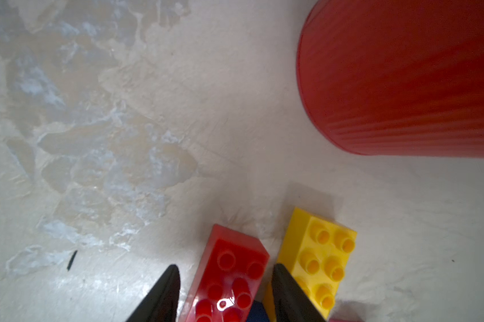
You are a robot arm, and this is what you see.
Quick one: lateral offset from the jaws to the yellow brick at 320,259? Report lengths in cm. Right 5.3 centimetres
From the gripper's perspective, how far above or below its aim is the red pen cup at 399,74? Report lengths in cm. Up 8.6 centimetres
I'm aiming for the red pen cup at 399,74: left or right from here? Right
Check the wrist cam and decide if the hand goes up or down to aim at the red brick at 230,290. Down
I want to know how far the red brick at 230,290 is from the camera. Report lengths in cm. Around 10.2 centimetres
